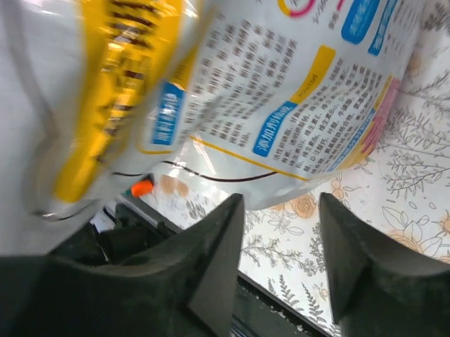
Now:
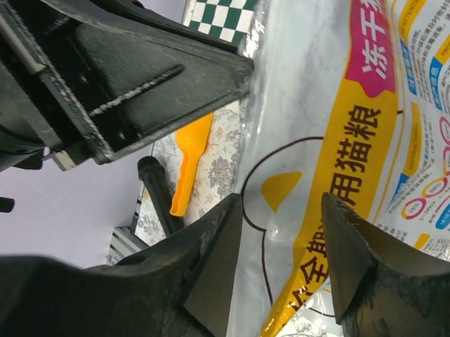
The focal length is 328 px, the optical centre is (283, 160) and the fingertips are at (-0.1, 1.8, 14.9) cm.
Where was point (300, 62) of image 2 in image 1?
out of view
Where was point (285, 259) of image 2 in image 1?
[63, 46]
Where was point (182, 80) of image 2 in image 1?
out of view
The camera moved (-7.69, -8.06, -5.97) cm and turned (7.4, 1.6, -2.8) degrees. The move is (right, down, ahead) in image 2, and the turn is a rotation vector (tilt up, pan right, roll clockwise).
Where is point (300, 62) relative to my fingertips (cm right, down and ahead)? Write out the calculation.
Same point in image 1: out of view, so can't triangulate
Depth ≈ 14.8 cm
Right of the camera = (x − centre x) × depth / focal length = (300 − 283) × 14.8 / 328 = 0.8 cm
Down from the camera = (y − centre y) × depth / focal length = (62 − 160) × 14.8 / 328 = -4.4 cm
Offset = (right, down, depth) − fingertips = (0.8, -4.4, 14.8) − (-0.1, 1.8, 14.9) = (0.9, -6.2, -0.1) cm
Between the fingers? no
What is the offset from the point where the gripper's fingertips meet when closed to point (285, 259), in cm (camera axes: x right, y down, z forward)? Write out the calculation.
Same point in image 1: (63, 46)
Lens distortion: small
With the camera's turn undone = (63, 46) rotated by (-7.4, -1.6, 2.8) degrees = (63, 80)
Parallax in x = 63 − 285 = -222 px
Pixels from centre = 63 − 283 = -220 px
Depth = (focal length × move right − pixels from centre × move ahead) / parallax = (328 × (-7.69) − (-220) × (-5.97)) / (-222) = (-2522.32 − 1313.4) / (-222) = -3835.72 / (-222) = 17.3 cm
Right of the camera = (x − centre x) × depth / focal length = (285 − 283) × 17.3 / 328 = 0.1 cm
Down from the camera = (y − centre y) × depth / focal length = (259 − 160) × 17.3 / 328 = 5.2 cm
Offset = (right, down, depth) − fingertips = (0.1, 5.2, 17.3) − (-0.1, 1.8, 14.9) = (0.2, 3.4, 2.4) cm
Between the fingers? no
